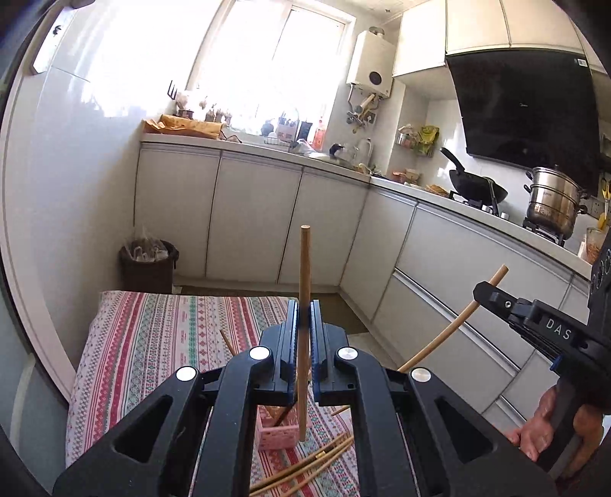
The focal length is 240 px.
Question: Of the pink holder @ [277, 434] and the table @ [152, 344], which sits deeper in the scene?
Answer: table

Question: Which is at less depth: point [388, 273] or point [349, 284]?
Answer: point [388, 273]

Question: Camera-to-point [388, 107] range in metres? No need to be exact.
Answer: 1.5

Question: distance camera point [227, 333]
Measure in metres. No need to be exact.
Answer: 0.5

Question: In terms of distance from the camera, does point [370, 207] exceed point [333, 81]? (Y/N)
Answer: N.

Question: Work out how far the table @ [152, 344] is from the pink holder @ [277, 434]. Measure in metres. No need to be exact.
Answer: 0.3

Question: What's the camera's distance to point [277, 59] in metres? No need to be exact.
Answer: 1.4

